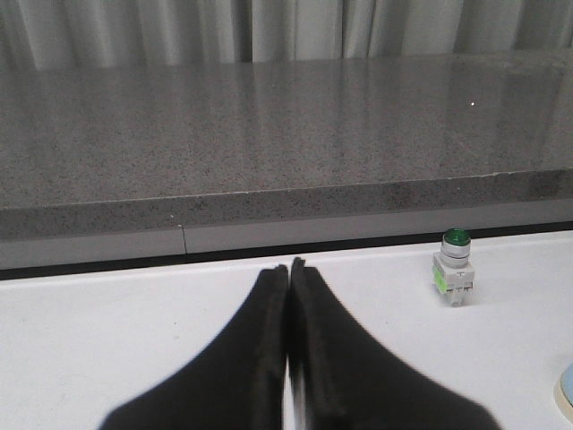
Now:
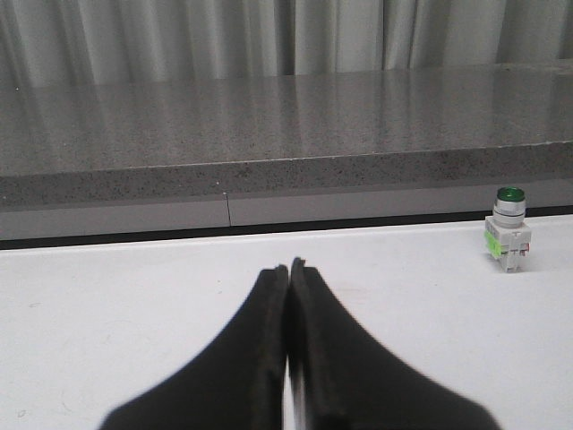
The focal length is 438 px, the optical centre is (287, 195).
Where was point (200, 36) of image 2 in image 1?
[150, 18]
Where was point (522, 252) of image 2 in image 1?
[466, 288]
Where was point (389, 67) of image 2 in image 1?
[348, 55]
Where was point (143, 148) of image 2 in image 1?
[92, 173]
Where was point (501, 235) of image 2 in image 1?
[447, 275]
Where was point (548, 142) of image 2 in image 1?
[494, 173]
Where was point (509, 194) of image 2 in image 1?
[456, 238]
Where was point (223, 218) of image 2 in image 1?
[178, 246]
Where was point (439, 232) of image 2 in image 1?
[391, 257]
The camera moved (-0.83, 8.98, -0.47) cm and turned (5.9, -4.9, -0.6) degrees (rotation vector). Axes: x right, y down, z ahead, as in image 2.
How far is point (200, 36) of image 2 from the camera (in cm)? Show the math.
In image 1: (150, 18)
Lens distortion: small
Without the rotation = (150, 18) rotated by (-5.9, 4.9, 0.6) degrees = (196, 71)
Disparity in y = 71 - 36 = 35 px
Pixels from centre = 71 - 195 = -124 px
Depth = (focal length × move down - pixels from centre × move ahead) / disparity = (438 × 8.98 - (-124) × (-0.47)) / 35 = (3933.24 - 58.28) / 35 = 3874.96 / 35 = 110.7 cm
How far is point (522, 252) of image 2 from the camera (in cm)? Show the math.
In image 1: (466, 288)
Lens distortion: small
Without the rotation = (466, 288) rotated by (-5.9, 4.9, 0.6) degrees = (516, 344)
Disparity in y = 344 - 252 = 92 px
Pixels from centre = 344 - 195 = 149 px
Depth = (focal length × move down - pixels from centre × move ahead) / disparity = (438 × 8.98 - 149 × (-0.47)) / 92 = (3933.24 - (-70.03)) / 92 = 4003.27 / 92 = 43.5 cm
